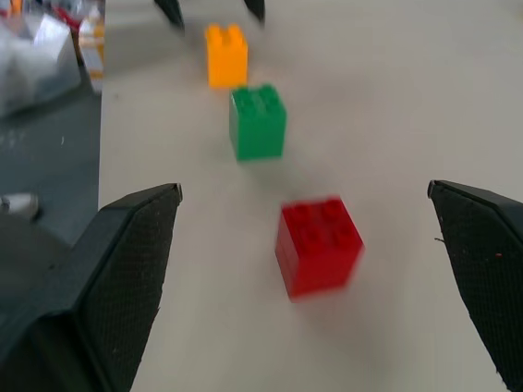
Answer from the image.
the orange-yellow cube @ column 225, row 54 width, estimated (millimetres) = 31
the orange-yellow cube @ column 225, row 54 measured length (millimetres) = 49
camera-to-green cube @ column 258, row 122 distance (millimetres) = 223
front-most of the orange-yellow cube @ column 225, row 54, the red cube @ column 318, row 246 = red cube
